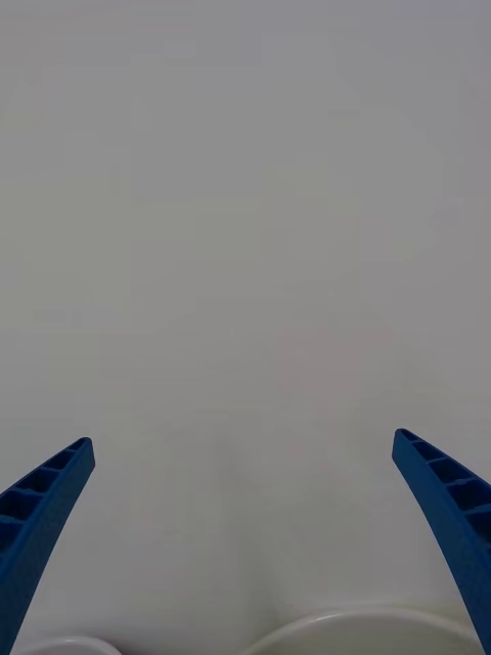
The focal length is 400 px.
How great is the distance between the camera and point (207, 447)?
0.250m

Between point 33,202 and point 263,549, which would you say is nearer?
point 263,549

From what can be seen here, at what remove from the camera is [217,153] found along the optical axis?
0.801ft

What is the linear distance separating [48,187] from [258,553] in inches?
10.82

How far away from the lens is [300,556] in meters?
0.238

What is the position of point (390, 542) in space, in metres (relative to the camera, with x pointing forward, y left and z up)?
(0.226, -0.083, -0.122)

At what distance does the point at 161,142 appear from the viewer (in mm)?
253

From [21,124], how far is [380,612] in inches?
15.38

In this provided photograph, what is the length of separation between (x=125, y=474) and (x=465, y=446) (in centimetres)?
20.7

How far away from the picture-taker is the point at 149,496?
0.261 meters

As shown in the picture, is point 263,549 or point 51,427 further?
point 51,427

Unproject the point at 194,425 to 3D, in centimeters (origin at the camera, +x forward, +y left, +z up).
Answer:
(25.1, 3.1, -6.1)

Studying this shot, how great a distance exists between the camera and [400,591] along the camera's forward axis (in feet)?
0.741

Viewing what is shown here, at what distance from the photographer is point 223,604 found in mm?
256

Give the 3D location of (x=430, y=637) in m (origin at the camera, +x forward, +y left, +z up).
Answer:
(0.219, -0.102, -0.170)

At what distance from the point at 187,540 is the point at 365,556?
110mm

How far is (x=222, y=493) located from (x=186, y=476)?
0.083 feet

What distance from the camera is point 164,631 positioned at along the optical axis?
27.5 centimetres

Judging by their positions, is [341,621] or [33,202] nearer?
[341,621]

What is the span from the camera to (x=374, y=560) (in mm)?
228

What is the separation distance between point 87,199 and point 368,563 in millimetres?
285
